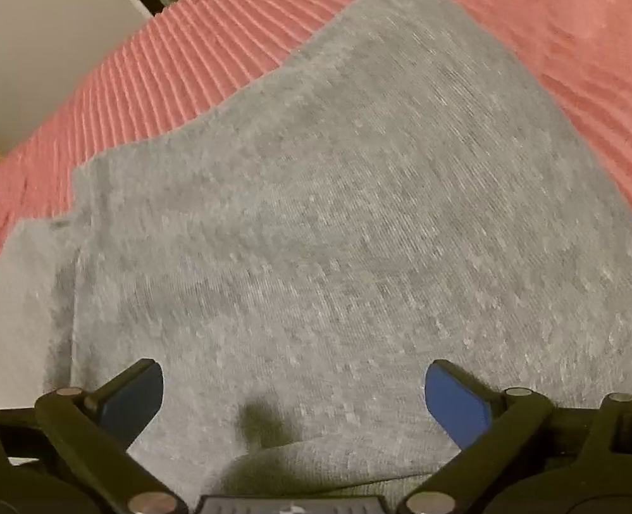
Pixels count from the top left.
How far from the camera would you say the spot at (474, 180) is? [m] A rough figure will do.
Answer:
It's roughly 0.19 meters from the lens.
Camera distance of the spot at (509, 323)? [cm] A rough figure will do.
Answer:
16 centimeters or so.
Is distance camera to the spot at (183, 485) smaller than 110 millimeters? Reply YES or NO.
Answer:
NO
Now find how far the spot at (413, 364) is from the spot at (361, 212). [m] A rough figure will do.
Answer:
Close to 0.08 meters.
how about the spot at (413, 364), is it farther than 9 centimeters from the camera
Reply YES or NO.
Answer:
YES
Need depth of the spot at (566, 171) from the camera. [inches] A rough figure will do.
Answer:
The depth is 7 inches.
